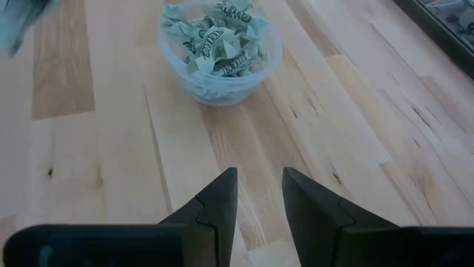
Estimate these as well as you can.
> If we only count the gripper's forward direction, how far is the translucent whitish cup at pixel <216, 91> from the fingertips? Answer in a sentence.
Depth-wise, along the approach, the translucent whitish cup at pixel <216, 91> lies in front of the fingers by 4.0 in.
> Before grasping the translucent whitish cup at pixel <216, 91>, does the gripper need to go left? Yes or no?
Yes.
